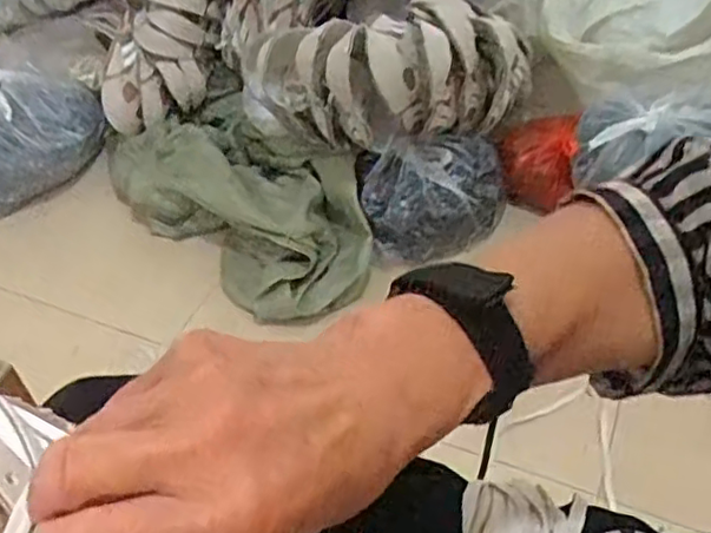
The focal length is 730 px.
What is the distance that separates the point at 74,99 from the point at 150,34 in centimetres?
18.0

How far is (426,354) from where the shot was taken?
0.870 ft

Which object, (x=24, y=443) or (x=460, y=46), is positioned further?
(x=460, y=46)

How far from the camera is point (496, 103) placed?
1.124 meters

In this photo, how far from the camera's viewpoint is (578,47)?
1.142 meters

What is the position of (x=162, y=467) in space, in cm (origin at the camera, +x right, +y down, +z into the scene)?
(-5.3, 5.6, 20.0)

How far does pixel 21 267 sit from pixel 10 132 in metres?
0.235

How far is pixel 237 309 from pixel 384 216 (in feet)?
0.855

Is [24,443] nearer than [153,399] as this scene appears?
No

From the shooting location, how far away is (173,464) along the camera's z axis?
199mm

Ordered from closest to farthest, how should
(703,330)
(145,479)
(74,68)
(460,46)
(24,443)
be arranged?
1. (145,479)
2. (24,443)
3. (703,330)
4. (460,46)
5. (74,68)

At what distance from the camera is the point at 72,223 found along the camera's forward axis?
124.5 centimetres

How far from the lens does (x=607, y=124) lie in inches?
40.57

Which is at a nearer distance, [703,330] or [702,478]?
[703,330]

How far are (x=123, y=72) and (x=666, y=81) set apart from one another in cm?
91.3

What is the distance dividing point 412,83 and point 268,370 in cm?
83.9

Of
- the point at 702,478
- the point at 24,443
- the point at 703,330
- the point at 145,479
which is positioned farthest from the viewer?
the point at 702,478

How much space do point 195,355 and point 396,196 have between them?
35.20 inches

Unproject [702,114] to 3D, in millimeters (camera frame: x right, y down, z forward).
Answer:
(481, -211, 1034)

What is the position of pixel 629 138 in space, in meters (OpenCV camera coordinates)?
(0.380, -0.178, 1.031)

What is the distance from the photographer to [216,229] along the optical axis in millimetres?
1201

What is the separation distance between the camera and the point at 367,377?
255 millimetres

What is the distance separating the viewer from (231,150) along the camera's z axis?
4.136 feet
